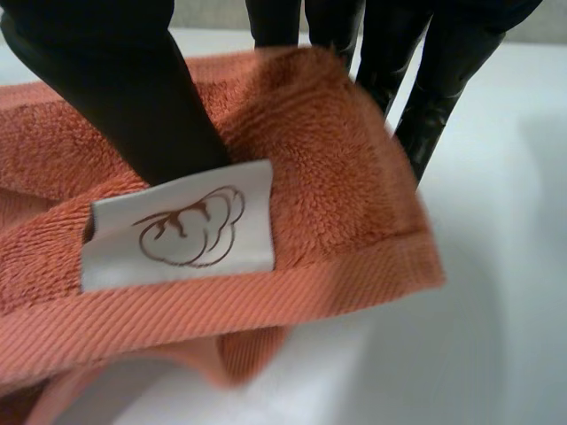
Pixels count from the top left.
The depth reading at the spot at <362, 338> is 148mm.
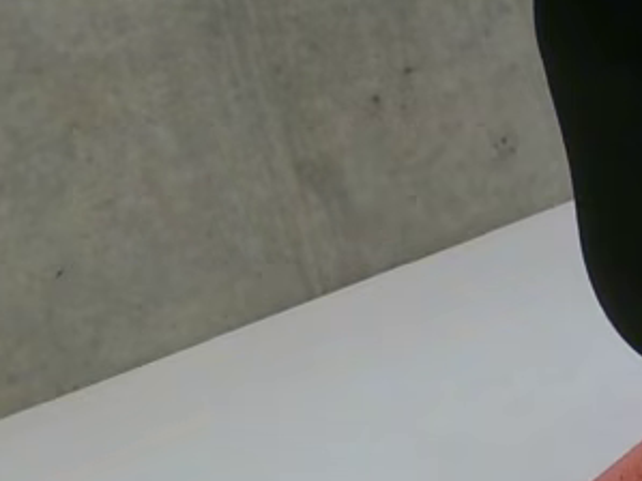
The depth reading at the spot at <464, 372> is 546mm.
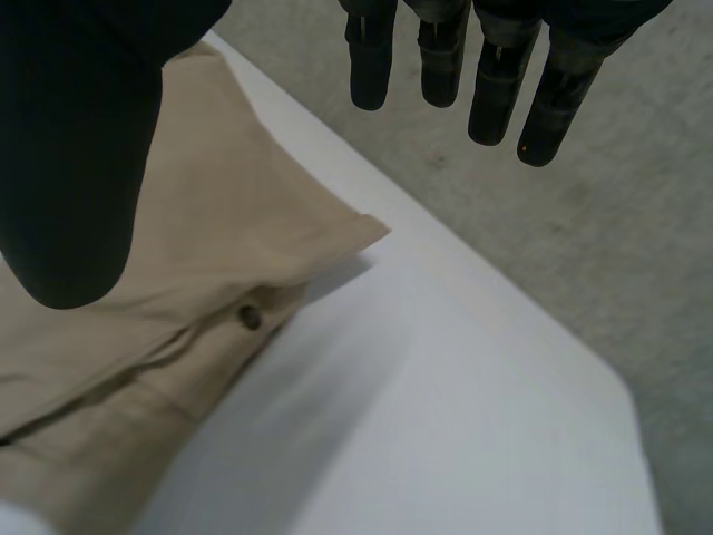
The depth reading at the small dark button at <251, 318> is 319mm.
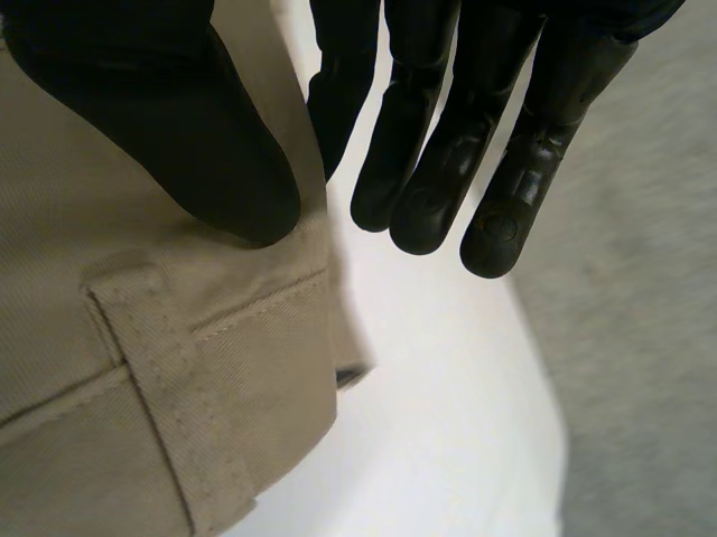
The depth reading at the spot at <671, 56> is 487mm.
